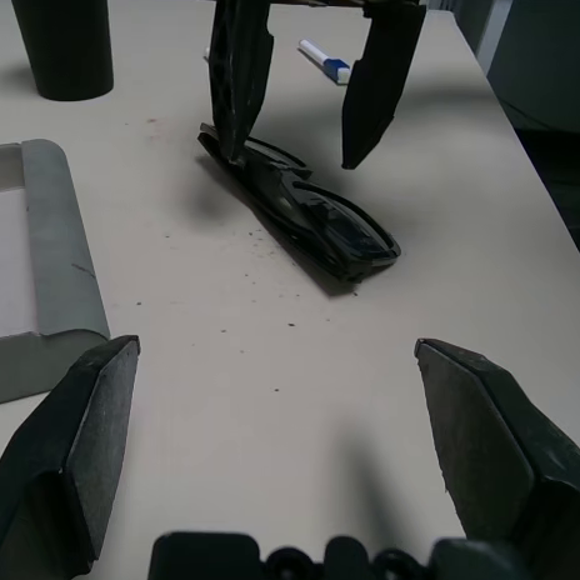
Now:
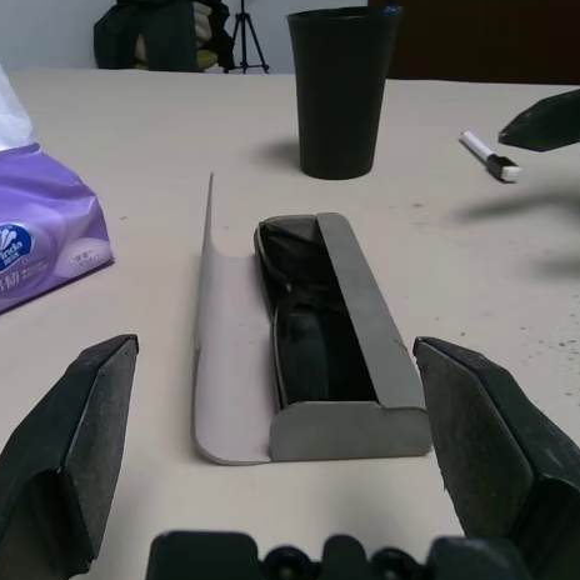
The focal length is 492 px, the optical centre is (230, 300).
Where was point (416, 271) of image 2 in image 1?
[139, 192]
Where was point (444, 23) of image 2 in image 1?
out of view
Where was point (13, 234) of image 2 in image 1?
out of view
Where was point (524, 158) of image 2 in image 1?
hidden
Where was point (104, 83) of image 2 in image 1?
out of view
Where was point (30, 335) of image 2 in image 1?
out of view
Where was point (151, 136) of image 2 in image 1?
out of view
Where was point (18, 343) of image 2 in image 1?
out of view
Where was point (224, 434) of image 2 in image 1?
out of view
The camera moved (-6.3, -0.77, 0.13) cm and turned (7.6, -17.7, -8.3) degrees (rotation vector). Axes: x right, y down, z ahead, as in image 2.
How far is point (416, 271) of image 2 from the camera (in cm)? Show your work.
Match in image 1: (139, 192)
Lens distortion: small
With the camera's turn undone = (139, 192) rotated by (-7.6, 17.7, 8.3) degrees = (304, 259)
Disparity in x = 304 - 416 = -112 px
Pixels from centre = 304 - 230 = 74 px
Depth = (focal length × move right - pixels from centre × move ahead) / disparity = (492 × (-6.3) - 74 × 0.13) / (-112) = (-3099.6 - 9.62) / (-112) = -3109.22 / (-112) = 27.8 cm
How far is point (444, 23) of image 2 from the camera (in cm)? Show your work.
Match in image 1: out of view, so can't triangulate
Depth ≈ 167.4 cm
